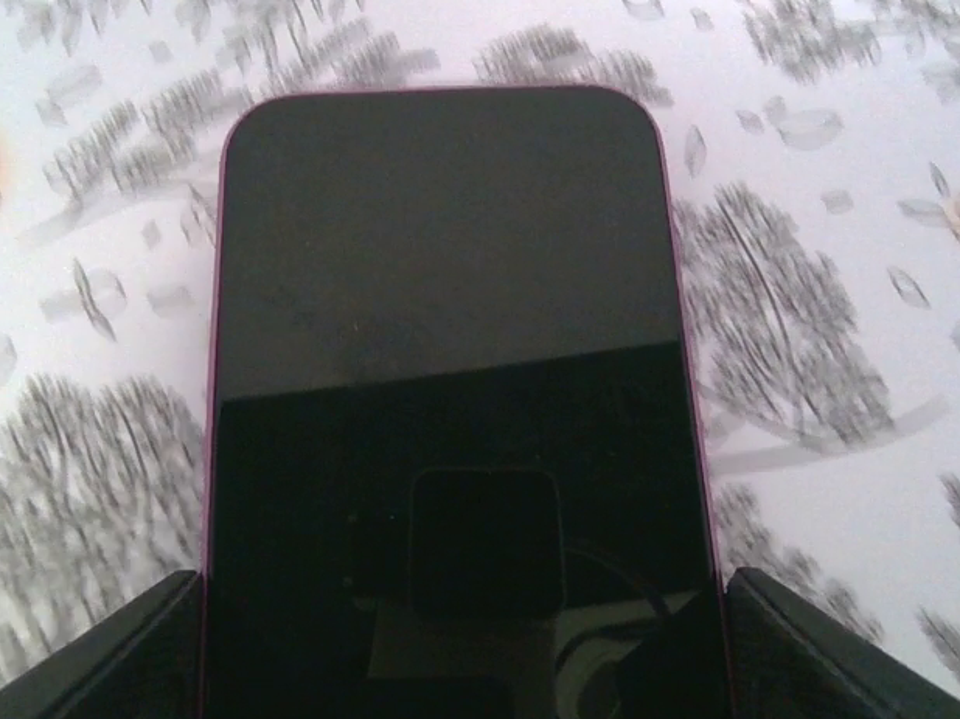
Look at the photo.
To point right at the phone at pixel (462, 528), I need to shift 0.2 centimeters to the left and 1.6 centimeters up.
